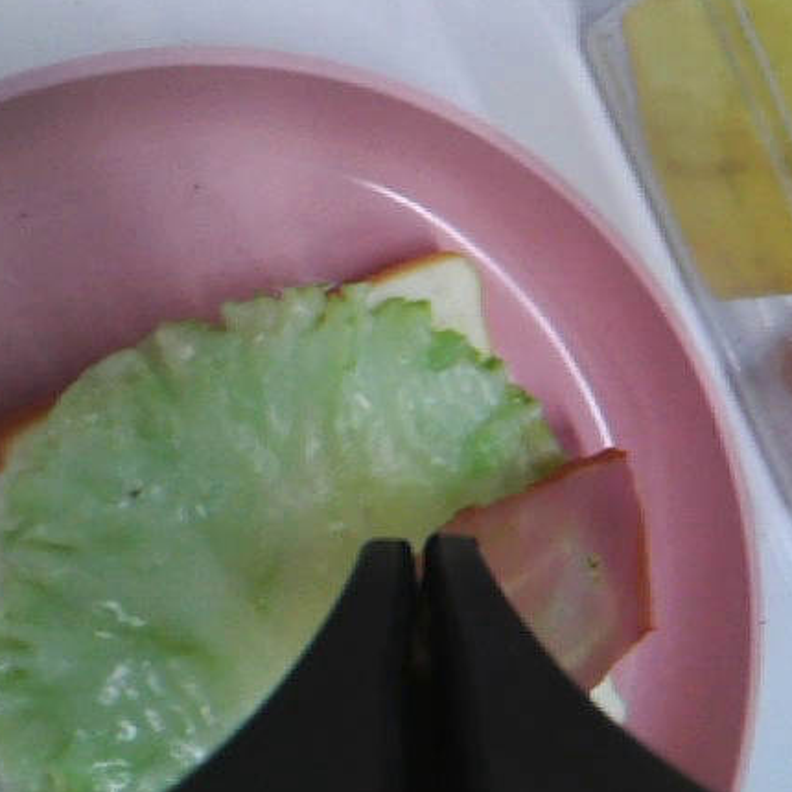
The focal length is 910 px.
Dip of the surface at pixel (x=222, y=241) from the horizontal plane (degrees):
4°
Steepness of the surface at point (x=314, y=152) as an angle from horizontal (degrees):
55°
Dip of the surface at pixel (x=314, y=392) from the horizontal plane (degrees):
2°
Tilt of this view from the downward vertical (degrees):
27°
